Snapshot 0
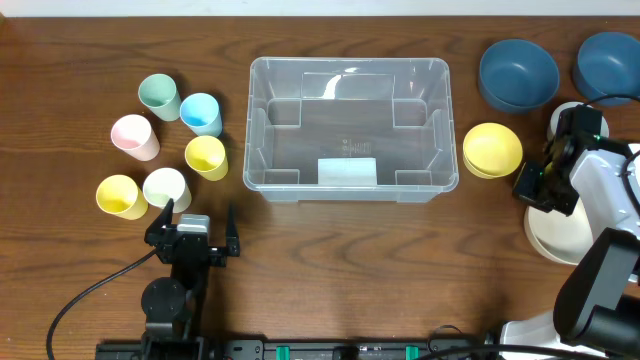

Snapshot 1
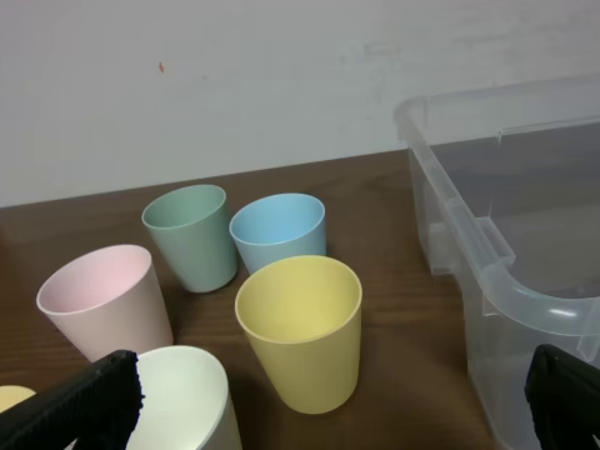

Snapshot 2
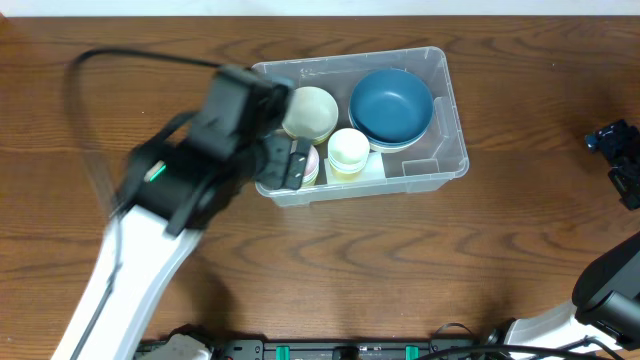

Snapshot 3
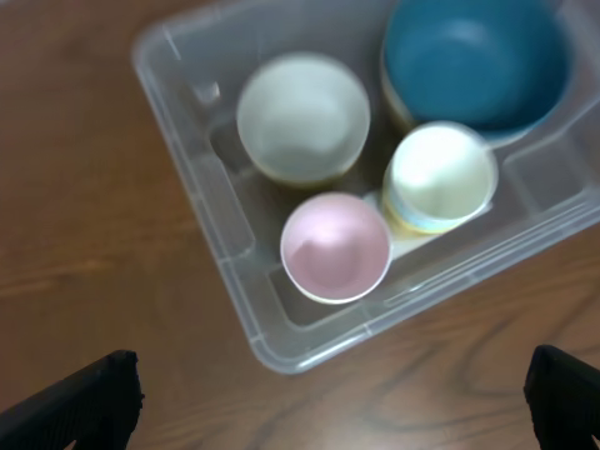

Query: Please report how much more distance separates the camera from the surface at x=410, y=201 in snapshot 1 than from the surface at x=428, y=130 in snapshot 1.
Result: Approximately 115 mm.
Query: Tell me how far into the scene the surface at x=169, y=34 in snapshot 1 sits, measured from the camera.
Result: Approximately 518 mm.
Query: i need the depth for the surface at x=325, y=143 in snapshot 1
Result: Approximately 585 mm.
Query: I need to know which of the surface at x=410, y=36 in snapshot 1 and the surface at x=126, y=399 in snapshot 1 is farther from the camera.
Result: The surface at x=410, y=36 in snapshot 1.
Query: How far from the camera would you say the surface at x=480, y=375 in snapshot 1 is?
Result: Looks like 243 mm.
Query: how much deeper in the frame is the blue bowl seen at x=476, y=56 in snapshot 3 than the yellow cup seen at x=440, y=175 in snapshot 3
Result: Depth difference is 79 mm.
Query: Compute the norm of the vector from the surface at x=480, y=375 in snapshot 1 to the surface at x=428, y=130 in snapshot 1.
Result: Estimated: 210 mm.
